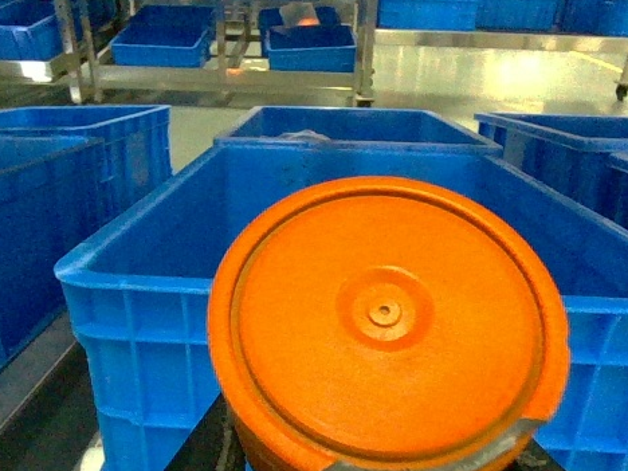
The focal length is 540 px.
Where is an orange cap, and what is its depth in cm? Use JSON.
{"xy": [387, 326], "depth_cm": 6.4}
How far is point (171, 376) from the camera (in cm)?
26.3
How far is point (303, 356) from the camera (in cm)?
6.3
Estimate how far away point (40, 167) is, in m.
0.536
